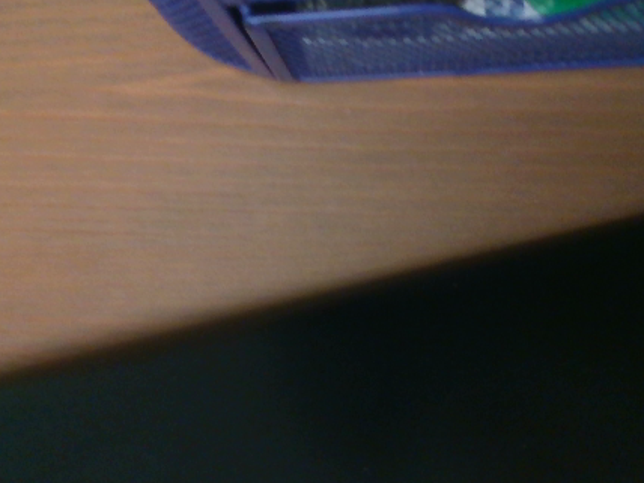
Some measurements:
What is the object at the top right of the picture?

It is a blue mesh holder with some things inside it.

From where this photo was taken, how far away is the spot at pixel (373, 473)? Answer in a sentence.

The camera is 21.6 cm from the spot at pixel (373, 473).

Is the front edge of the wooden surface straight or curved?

Straight

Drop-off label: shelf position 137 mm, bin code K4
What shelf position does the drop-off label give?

137 mm

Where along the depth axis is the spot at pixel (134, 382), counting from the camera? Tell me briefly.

Looks like 24.4 cm.

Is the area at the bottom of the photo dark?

Yes, the area at the bottom is very dark.

